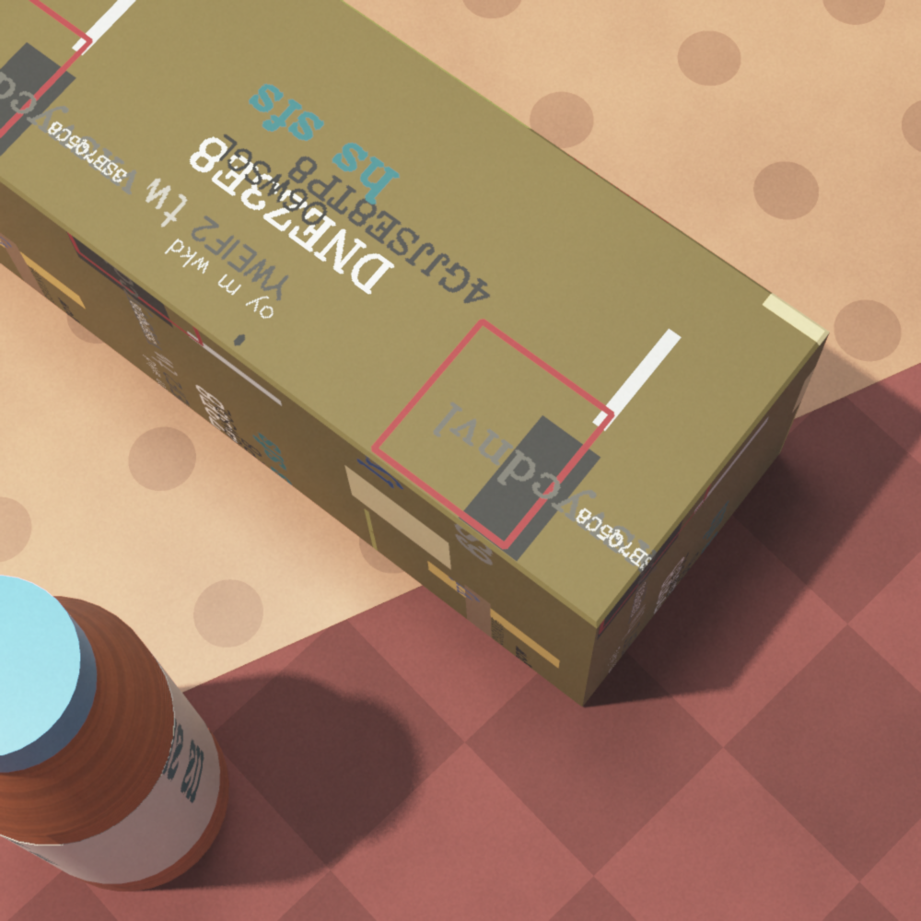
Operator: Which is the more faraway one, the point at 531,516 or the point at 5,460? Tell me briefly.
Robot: The point at 5,460.
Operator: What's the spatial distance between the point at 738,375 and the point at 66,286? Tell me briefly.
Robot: Approximately 15.8 centimetres.
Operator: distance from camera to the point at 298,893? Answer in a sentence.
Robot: That's 40.7 centimetres.
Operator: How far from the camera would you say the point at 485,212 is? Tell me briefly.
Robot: Around 38.0 centimetres.
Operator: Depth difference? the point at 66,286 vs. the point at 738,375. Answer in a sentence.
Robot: The point at 66,286 sits 6.0 centimetres further back.
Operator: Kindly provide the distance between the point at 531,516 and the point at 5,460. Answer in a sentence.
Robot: My estimate is 14.8 centimetres.
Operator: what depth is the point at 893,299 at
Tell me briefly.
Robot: Roughly 45.1 centimetres.
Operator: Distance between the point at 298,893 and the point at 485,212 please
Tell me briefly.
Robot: 15.3 centimetres or so.
